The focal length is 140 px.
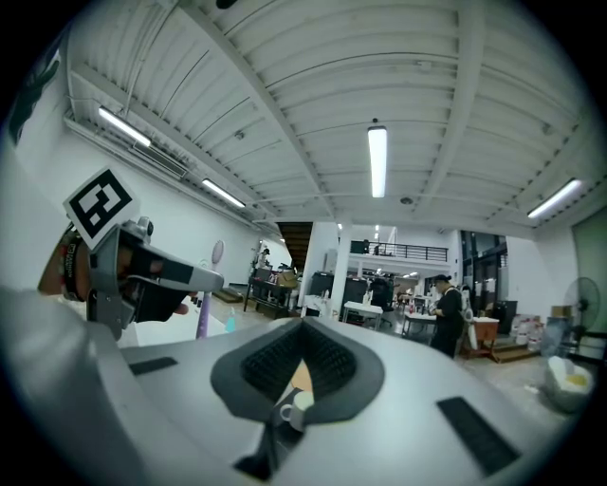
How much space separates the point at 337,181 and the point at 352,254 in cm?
515.9

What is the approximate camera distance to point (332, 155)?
186.6cm

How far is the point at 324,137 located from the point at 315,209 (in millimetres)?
2045

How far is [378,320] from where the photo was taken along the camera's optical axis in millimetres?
2335

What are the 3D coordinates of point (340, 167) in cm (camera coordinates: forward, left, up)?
(207.6, -56.1, 119.0)

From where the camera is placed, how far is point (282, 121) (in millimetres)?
1363

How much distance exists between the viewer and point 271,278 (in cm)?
366.1

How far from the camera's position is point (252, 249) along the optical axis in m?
5.128

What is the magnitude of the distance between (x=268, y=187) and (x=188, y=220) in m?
2.461

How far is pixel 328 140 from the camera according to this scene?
5.347 feet

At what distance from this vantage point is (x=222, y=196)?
11.802 ft

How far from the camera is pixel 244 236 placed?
487.1 cm

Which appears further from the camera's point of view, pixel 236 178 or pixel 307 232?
pixel 307 232

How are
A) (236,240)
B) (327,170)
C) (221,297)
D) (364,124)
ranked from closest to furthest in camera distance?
(364,124), (327,170), (221,297), (236,240)

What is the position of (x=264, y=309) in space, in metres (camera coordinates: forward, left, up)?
(3.447, 1.044, -1.736)

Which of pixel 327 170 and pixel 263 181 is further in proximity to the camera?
pixel 263 181

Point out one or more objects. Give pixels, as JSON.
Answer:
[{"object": "cup", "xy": [300, 401]}]

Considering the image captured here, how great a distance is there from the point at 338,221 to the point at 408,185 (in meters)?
1.715
